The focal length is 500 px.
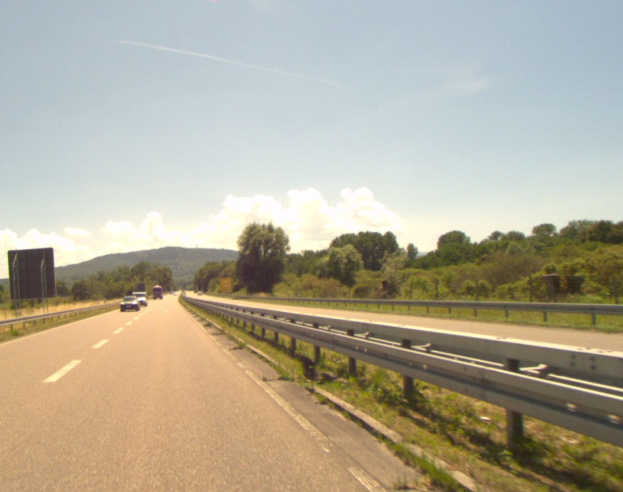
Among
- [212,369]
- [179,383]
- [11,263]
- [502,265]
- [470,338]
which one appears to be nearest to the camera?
[179,383]

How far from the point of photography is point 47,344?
52.2 feet

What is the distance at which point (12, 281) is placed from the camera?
31.0 metres

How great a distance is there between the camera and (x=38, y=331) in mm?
21379

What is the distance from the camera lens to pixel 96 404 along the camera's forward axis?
6.99 m

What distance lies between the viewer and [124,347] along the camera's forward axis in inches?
589

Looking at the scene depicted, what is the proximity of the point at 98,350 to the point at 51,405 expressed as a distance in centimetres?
771

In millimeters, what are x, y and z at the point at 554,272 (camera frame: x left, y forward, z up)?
(-13984, 36584, -1853)

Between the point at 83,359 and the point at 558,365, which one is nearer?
the point at 558,365

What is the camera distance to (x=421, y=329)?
19942mm

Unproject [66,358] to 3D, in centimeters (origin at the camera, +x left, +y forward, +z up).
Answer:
(653, 1209, -296)

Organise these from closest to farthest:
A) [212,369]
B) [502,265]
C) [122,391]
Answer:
[122,391] → [212,369] → [502,265]

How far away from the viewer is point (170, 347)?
14722mm

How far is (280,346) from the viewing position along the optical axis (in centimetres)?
1376

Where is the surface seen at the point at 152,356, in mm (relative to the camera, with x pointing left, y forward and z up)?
(4222, 12584, -2885)

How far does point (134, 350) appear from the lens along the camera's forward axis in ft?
45.7

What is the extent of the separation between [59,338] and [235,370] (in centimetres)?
1147

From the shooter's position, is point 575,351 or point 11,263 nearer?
point 575,351

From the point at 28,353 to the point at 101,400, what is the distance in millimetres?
7918

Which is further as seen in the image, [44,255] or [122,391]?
[44,255]

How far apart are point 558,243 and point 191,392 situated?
181 feet

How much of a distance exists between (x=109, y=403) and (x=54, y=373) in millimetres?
3638

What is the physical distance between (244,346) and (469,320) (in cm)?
1250
